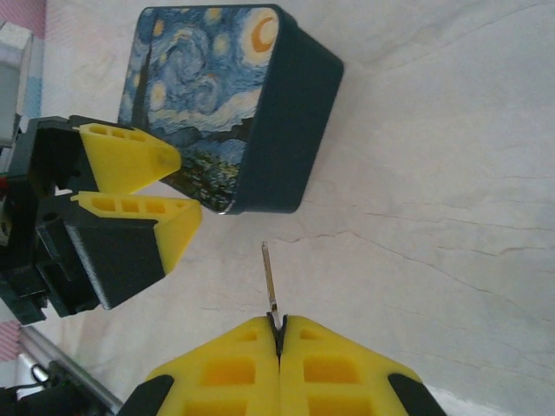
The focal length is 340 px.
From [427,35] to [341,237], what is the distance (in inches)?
5.54

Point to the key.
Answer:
(270,277)

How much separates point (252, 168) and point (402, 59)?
0.121 metres

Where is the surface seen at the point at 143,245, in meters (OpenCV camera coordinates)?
(-0.062, 0.017, 0.161)

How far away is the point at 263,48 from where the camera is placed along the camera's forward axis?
7.75 inches

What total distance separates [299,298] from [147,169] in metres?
0.147

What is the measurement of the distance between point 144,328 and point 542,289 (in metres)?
0.390

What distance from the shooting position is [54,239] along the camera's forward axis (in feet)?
0.471

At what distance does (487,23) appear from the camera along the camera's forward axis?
0.190 metres

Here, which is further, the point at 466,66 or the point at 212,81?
the point at 212,81

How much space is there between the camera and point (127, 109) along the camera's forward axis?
299 millimetres

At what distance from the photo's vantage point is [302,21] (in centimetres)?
27.3

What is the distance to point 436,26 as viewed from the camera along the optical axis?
0.680 ft

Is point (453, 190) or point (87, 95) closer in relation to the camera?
point (453, 190)

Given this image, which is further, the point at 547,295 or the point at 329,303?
the point at 329,303

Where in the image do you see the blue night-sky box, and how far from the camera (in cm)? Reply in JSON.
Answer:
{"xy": [207, 95], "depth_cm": 22.8}

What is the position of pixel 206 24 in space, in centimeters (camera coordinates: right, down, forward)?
(-4.5, -12.6, 23.1)

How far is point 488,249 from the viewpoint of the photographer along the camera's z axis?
18.6 centimetres

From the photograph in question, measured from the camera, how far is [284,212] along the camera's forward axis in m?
0.262
